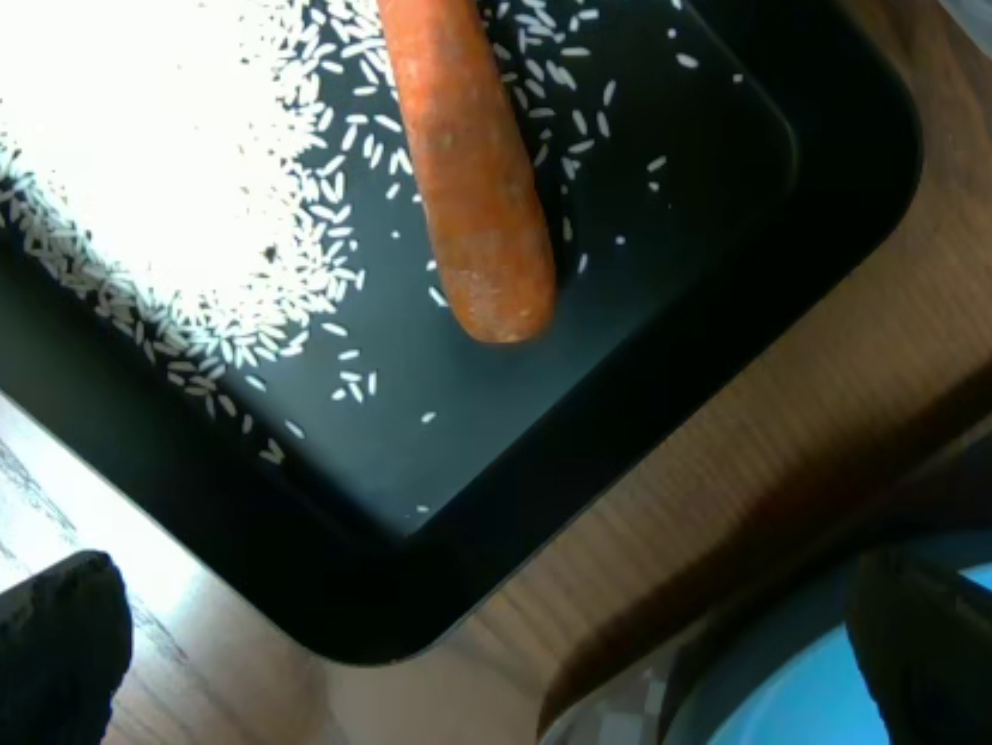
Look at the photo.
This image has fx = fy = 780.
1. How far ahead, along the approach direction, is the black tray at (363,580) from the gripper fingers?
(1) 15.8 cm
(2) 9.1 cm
(2)
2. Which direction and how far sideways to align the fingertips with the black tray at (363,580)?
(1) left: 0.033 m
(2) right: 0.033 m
(1)
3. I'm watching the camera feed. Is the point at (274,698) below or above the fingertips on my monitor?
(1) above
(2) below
(2)
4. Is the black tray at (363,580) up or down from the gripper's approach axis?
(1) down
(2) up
(1)
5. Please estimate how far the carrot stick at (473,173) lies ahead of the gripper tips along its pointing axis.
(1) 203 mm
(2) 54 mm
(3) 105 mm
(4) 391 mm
(3)
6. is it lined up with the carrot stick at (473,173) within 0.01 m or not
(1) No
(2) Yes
(1)
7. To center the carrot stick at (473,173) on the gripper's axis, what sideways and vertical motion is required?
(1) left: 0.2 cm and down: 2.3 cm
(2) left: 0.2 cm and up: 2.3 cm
(2)
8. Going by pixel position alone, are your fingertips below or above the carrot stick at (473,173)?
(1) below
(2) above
(1)
